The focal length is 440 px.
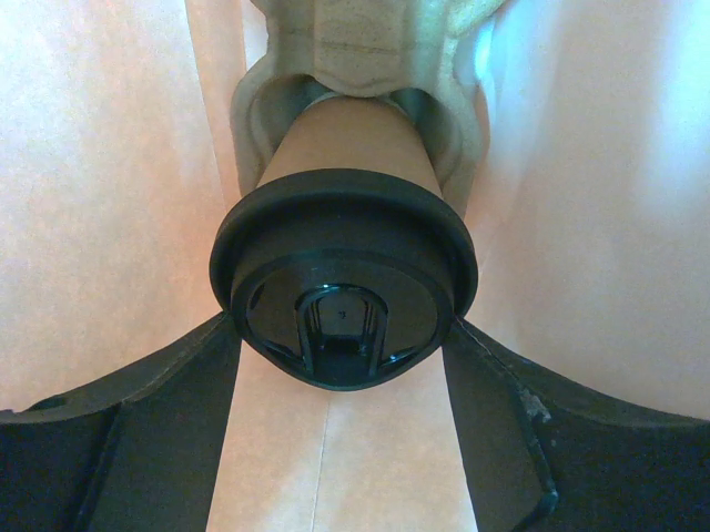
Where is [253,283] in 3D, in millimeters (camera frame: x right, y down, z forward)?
(-26, 4, 123)

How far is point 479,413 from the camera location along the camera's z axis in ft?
0.346

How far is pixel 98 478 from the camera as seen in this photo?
0.063 meters

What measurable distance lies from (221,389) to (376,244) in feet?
0.197

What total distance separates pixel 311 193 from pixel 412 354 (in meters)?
0.065

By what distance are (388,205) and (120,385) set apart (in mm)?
76

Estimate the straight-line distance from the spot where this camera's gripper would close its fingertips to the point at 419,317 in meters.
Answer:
0.030

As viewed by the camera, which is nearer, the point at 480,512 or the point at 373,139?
the point at 480,512

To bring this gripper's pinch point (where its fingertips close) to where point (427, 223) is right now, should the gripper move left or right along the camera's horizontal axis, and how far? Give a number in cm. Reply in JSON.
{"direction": "right", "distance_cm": 2.4}

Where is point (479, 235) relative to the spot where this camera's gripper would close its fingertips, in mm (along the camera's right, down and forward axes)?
(78, -38, 100)

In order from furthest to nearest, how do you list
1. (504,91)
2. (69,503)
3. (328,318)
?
1. (504,91)
2. (328,318)
3. (69,503)

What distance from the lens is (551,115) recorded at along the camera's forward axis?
0.195 m

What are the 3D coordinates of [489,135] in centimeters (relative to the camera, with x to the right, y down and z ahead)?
(6.9, -6.4, 20.7)

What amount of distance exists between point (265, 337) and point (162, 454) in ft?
0.196

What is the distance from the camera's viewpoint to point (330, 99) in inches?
7.39

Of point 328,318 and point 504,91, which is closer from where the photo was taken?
point 328,318

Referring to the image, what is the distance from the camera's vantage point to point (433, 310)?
0.423ft

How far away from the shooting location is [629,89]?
18.0 centimetres

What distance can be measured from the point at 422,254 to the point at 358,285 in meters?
0.019

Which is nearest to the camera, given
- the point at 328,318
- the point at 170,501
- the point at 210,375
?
the point at 170,501

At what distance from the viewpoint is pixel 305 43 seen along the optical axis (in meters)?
0.169

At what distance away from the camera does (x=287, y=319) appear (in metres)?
0.135

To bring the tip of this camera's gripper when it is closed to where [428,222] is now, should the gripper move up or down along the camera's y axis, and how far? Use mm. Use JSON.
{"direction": "up", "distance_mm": 31}

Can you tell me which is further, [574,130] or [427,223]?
[574,130]

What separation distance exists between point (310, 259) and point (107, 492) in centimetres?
6.7

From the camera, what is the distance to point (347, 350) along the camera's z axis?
0.485 feet

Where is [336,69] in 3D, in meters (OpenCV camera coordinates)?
(-0.004, -0.080, 0.172)
